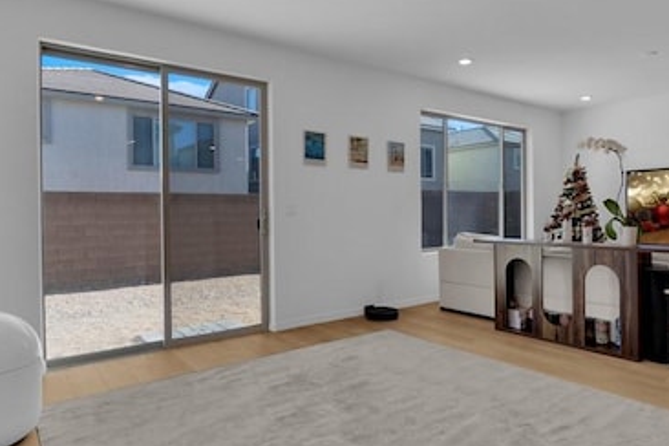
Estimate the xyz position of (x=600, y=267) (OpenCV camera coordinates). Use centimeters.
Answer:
(214, 36, 371)

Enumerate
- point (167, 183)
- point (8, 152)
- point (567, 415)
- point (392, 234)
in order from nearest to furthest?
point (567, 415) < point (8, 152) < point (167, 183) < point (392, 234)

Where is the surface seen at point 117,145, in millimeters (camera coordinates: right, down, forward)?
(-1666, -614, 4077)

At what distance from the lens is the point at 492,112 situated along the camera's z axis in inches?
258

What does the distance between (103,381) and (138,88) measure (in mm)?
2244

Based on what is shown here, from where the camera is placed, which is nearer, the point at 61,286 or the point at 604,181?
the point at 61,286

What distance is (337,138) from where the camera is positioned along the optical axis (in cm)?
512

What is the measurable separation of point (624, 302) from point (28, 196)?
4.35 m

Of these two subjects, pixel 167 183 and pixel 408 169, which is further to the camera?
pixel 408 169

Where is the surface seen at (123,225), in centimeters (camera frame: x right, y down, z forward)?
(-163, 2, 409)

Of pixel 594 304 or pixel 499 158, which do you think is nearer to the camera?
pixel 594 304

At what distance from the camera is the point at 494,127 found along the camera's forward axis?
6813 millimetres

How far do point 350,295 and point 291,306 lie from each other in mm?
713

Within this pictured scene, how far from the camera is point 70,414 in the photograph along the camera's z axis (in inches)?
116

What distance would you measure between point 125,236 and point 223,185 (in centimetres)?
91

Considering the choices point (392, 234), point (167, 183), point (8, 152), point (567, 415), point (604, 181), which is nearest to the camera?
point (567, 415)

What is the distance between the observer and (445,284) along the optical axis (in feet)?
17.6

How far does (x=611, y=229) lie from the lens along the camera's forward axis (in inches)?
151

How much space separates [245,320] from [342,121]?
87.3 inches

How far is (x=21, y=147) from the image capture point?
143 inches

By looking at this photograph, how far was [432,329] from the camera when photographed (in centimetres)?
454

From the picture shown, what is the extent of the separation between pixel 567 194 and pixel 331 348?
2.50 meters

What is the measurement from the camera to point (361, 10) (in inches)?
151
